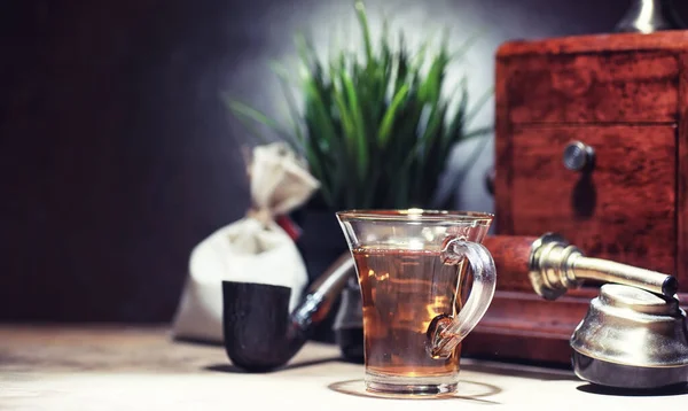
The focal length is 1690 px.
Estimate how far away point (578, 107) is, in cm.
103.6
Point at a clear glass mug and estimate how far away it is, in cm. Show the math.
Location: (417, 292)
Edges: (413, 393), (422, 211)
Apparent size = sqrt((422 - 413)^2 + (393 - 211)^2) = 182 px
True size: about 9.6 cm
Distance from the camera = focal length * true size / apparent size = 1690 * 9.6 / 182 = 89.1 cm
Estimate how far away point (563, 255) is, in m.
0.978
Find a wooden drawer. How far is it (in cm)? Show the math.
Location: (600, 194)
Edges: (510, 169), (673, 210)
Apparent size = sqrt((673 - 510)^2 + (210 - 169)^2) = 168 px
True size: about 10.2 cm
Distance from the camera = focal length * true size / apparent size = 1690 * 10.2 / 168 = 102.6 cm
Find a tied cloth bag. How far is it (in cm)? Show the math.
Location: (248, 246)
Edges: (190, 338), (301, 161)
Apparent size = sqrt((301 - 190)^2 + (338 - 161)^2) = 209 px
True size: about 14.1 cm
Distance from the camera = focal length * true size / apparent size = 1690 * 14.1 / 209 = 114.0 cm
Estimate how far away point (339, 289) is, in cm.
106.1
